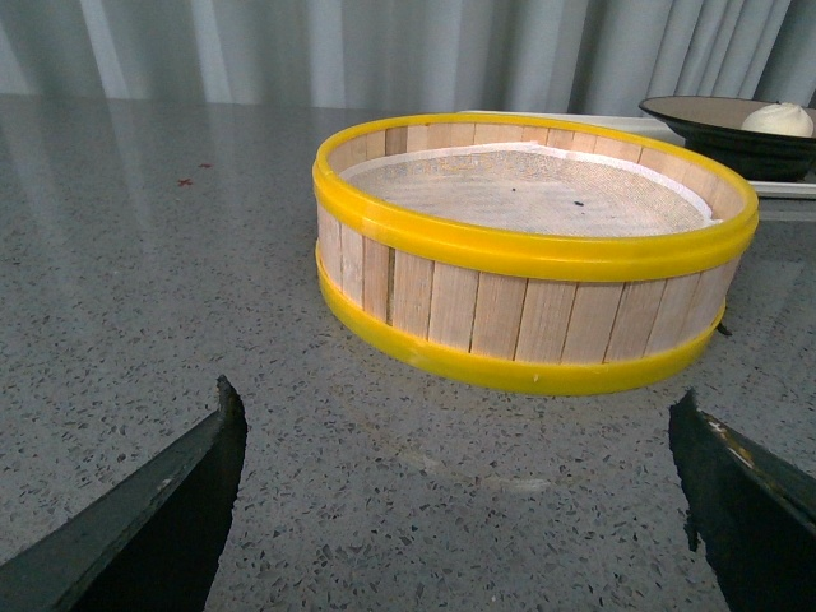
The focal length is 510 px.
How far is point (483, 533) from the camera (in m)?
0.151
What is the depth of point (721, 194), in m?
0.260
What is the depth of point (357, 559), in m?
0.142
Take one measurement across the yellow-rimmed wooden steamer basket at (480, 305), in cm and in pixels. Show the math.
True size: about 17.7 cm
Edges: (319, 222), (728, 284)
Size in pixels = sqrt((728 - 319)^2 + (284 - 222)^2) = 414 px
